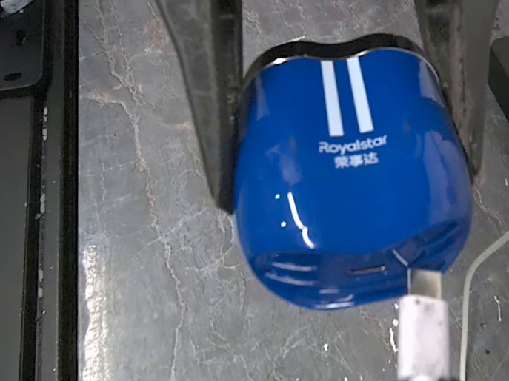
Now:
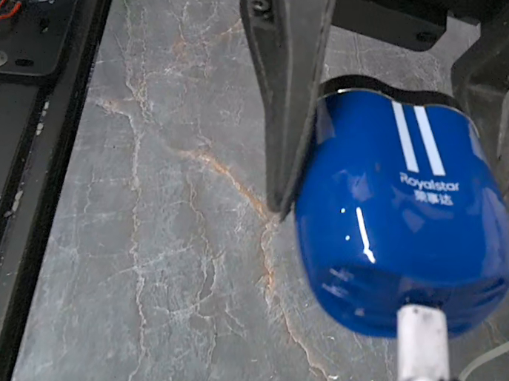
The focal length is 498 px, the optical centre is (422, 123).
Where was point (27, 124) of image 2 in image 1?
[32, 133]
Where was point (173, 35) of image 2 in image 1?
[144, 14]
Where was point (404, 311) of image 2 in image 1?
moved
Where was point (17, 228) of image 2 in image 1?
[48, 227]
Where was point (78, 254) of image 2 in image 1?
[107, 238]
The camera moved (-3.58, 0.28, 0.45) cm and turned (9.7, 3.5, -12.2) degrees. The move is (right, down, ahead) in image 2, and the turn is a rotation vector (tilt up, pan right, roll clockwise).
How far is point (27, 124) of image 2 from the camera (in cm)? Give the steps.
Same point in image 1: (32, 133)
Lens distortion: small
With the camera's turn undone = (32, 133) rotated by (-9.7, -3.5, 12.2) degrees = (-23, 129)
Disparity in x = -23 - 27 = -50 px
Pixels from centre = -23 - 422 = -445 px
Depth = (focal length × move right - pixels from centre × move ahead) / disparity = (498 × (-3.58) - (-445) × 0.45) / (-50) = (-1782.84 - (-200.25)) / (-50) = -1582.59 / (-50) = 31.7 cm
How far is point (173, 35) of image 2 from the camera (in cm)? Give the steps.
Same point in image 1: (144, 14)
Lens distortion: small, but non-square pixels can throw off triangulation
Depth by eye ≈ 40.6 cm
